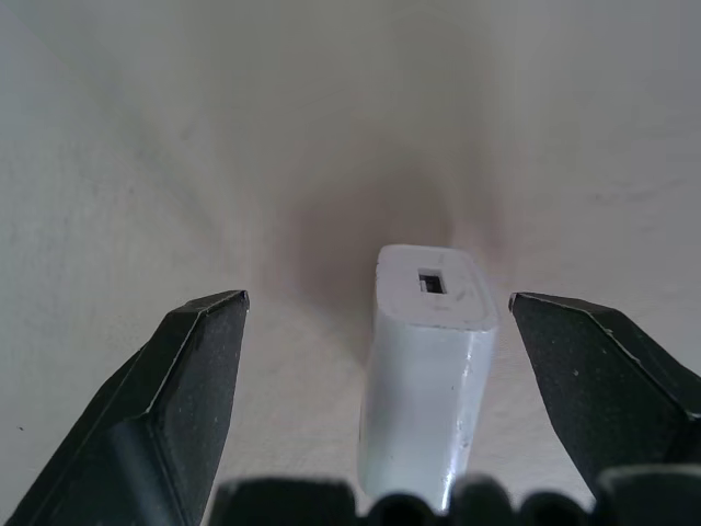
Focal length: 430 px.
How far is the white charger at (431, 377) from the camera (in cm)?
8.2
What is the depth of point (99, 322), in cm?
12.8
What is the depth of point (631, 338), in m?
0.07
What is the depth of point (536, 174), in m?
0.10
